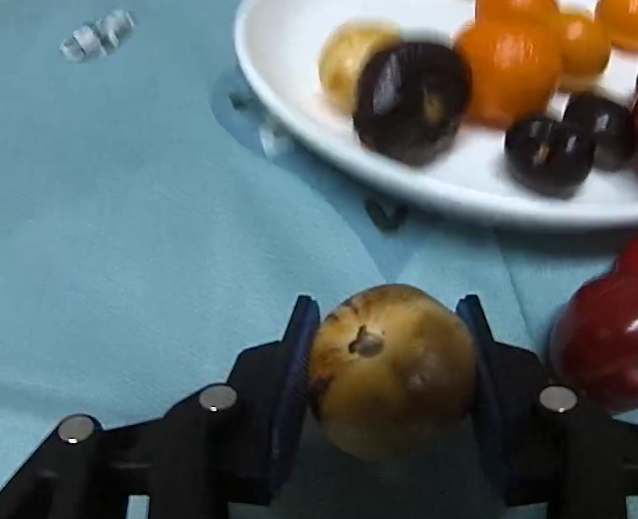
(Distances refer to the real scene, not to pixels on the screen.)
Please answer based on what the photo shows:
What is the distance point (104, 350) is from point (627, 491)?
0.146 metres

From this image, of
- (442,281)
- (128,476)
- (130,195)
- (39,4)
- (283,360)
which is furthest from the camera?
(39,4)

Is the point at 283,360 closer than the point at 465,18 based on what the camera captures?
Yes

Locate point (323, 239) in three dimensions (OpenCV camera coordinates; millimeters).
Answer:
(1, -7, 159)

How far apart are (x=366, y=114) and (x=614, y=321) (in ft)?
0.313

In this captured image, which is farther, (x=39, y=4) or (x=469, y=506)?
(x=39, y=4)

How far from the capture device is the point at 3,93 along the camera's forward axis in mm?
236

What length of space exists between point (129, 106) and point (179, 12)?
93mm

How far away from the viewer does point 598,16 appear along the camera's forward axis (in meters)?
0.203

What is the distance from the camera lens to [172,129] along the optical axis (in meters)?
0.196

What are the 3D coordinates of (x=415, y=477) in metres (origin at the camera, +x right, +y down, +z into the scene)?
(0.023, 0.059, 0.117)

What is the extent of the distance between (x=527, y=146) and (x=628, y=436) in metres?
0.102

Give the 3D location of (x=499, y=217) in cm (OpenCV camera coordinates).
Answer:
(5.1, -1.1, 12.9)

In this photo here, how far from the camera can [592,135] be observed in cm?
14.4

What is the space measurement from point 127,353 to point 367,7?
212 mm

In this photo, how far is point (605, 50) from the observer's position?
16.8cm

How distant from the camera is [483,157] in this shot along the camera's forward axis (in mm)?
169

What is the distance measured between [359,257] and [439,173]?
0.043m

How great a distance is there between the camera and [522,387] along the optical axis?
82 millimetres

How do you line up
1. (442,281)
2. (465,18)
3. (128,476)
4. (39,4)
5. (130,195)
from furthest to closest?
(39,4), (465,18), (130,195), (442,281), (128,476)

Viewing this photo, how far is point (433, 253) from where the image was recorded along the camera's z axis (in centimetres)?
15.3

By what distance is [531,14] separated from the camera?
18.7 centimetres

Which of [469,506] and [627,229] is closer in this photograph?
[469,506]
